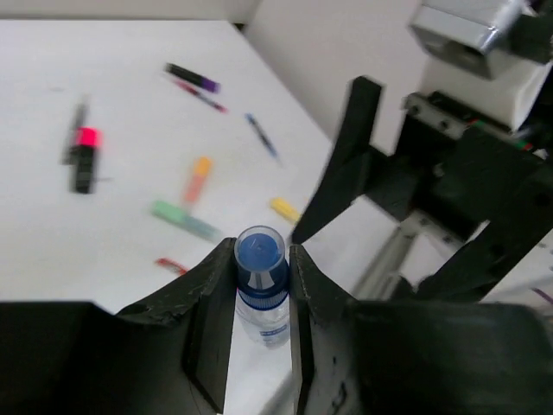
(1) Is the thin dark pen at (x=261, y=137) or is the pink marker at (x=83, y=156) the farther one from the camera?
Solution: The thin dark pen
(2) Find the depth of the surface at (x=37, y=108). Answer in millimeters.
Solution: 479 millimeters
(3) how far behind the surface at (x=262, y=110), depth-wise, is the surface at (x=272, y=30)? Answer in millimeters.
Solution: 124 millimeters
(4) How much distance separates the camera from the orange highlighter at (x=196, y=180)? Answer in millimeters.
Solution: 556 millimeters
(5) From the viewpoint of this shot, is the surface at (x=454, y=18) under 300 millimeters away? Return a boolean.
Solution: True
(6) If I'm looking through this camera, how far away is the surface at (x=3, y=184)? Answer in millimeters.
Solution: 408 millimeters
